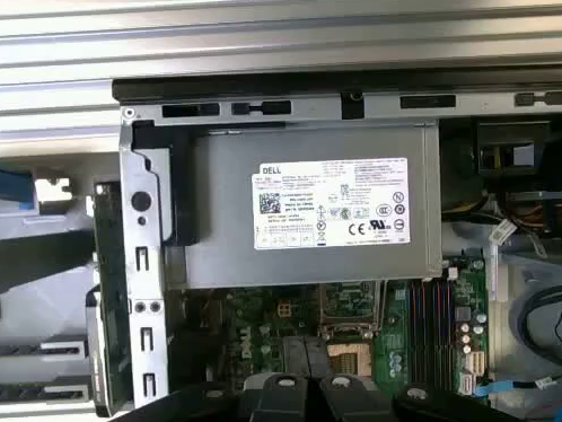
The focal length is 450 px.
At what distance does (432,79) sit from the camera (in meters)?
0.214

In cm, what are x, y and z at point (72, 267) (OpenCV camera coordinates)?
(-16.5, 4.5, 34.6)

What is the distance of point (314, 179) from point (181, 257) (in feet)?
0.251

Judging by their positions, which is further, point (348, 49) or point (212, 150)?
point (348, 49)

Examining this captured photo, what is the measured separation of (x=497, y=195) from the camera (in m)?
0.331

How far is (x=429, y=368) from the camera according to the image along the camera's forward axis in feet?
1.189

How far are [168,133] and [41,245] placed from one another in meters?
0.152

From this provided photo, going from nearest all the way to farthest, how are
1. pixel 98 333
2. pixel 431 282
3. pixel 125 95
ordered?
pixel 125 95 < pixel 98 333 < pixel 431 282

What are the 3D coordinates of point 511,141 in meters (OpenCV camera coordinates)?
(0.116, -0.035, 0.227)

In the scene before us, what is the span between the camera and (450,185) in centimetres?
37.7

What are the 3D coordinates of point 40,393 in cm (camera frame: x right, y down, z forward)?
(-19.8, 15.0, 35.3)

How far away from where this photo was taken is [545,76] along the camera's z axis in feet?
0.707

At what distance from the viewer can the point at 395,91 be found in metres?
0.214

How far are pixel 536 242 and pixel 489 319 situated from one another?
0.081 metres

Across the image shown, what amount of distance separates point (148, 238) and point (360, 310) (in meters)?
0.216

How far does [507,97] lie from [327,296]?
0.673 ft

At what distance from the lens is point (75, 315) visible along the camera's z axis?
1.194 feet

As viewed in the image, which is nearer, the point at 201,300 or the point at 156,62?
the point at 201,300

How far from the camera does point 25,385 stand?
0.362 m

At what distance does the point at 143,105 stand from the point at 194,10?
0.662 ft

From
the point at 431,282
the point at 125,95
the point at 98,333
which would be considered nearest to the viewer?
the point at 125,95

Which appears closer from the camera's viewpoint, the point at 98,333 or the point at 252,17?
the point at 98,333

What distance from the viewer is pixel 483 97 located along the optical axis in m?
0.215
